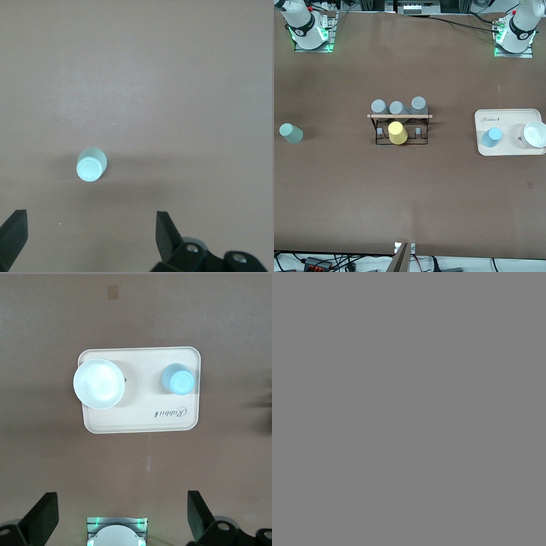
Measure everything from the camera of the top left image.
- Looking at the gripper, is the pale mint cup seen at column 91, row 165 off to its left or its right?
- My answer: left.
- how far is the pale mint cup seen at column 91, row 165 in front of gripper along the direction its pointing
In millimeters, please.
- 313mm forward.
